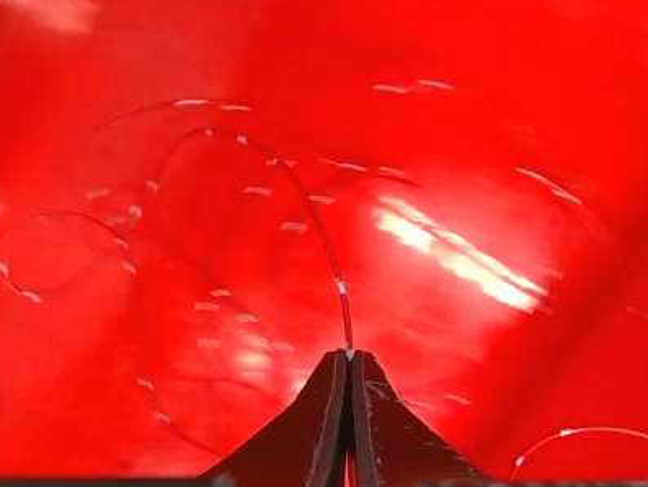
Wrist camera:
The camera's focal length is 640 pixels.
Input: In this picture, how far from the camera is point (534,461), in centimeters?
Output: 25.4 cm
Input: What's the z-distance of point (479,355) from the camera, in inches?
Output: 10.1 in
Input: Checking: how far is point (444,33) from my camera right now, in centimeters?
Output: 23.1 cm
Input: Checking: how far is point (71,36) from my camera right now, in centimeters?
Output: 23.3 cm
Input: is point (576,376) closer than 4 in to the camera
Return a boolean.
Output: False
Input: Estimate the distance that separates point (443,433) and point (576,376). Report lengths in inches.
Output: 2.4 in
